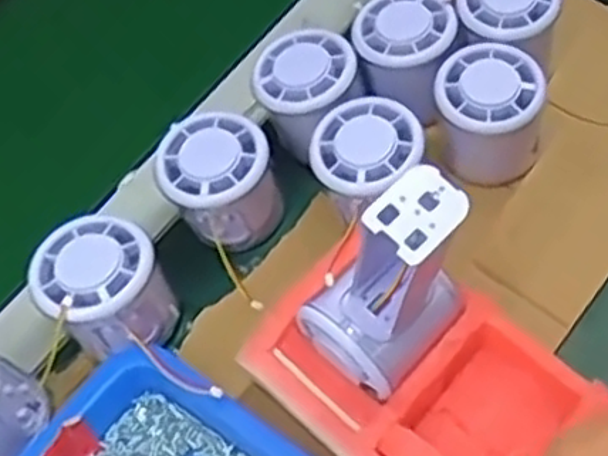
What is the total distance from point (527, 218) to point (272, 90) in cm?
15.4

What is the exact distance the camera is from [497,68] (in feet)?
1.450

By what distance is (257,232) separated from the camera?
0.480 metres

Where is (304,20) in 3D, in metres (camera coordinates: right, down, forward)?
(0.001, -0.137, 0.579)

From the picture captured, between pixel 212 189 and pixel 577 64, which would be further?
pixel 577 64

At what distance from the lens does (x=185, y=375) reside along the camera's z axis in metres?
0.431

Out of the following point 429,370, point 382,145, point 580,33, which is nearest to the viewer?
point 429,370

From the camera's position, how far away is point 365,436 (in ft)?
1.273

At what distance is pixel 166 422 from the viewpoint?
1.467ft

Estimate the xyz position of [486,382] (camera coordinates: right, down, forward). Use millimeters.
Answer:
(86, 74, 409)

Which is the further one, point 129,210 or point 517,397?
point 129,210

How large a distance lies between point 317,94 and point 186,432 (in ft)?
0.597

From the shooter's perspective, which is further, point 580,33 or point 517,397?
point 580,33

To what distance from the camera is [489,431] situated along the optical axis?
402mm

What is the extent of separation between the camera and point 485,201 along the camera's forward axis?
0.473 m

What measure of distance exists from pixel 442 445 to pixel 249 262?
0.152 metres

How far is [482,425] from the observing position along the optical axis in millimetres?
404

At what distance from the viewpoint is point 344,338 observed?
0.379 metres

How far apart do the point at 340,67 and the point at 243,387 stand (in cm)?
17.3

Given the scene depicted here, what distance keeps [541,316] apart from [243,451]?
0.162 meters

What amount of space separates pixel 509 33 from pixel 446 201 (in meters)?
0.188

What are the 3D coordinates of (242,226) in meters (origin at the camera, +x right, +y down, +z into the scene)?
(-0.031, -0.001, 0.473)

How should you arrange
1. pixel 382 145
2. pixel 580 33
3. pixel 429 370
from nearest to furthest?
1. pixel 429 370
2. pixel 382 145
3. pixel 580 33
